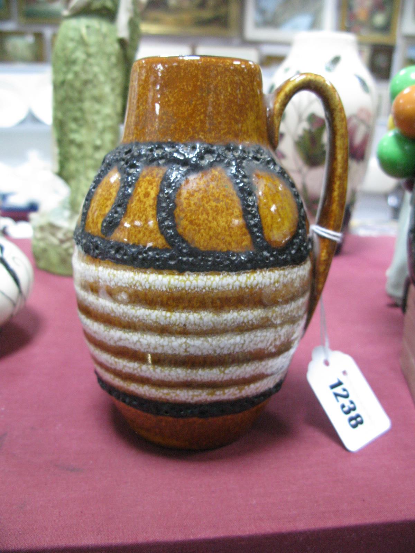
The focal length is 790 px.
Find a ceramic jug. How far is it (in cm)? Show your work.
Position in the image: (200, 250)
Opposite edges: (175, 446), (225, 59)
Span in the image = √((225 - 175)² + (446 - 59)²) = 390 px
Physical span ≈ 18.4 cm
Depth = focal length × physical span / span in the image = 790 × 18.4 / 390 = 37.3 cm
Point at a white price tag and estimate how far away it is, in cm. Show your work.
Position in the image: (347, 397)
Opposite edges: (316, 348), (371, 441)
Span in the image = √((371 - 316)² + (441 - 348)²) = 108 px
Physical span ≈ 5.8 cm
Depth = focal length × physical span / span in the image = 790 × 5.8 / 108 = 42.4 cm
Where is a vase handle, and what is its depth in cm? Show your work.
Position in the image: (332, 168)
Opposite edges: (306, 327), (310, 73)
Span in the image = √((310 - 306)² + (327 - 73)²) = 254 px
Physical span ≈ 12.9 cm
Depth = focal length × physical span / span in the image = 790 × 12.9 / 254 = 40.1 cm
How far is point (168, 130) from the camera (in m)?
0.376
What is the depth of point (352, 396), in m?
0.428
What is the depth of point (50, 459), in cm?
40.1
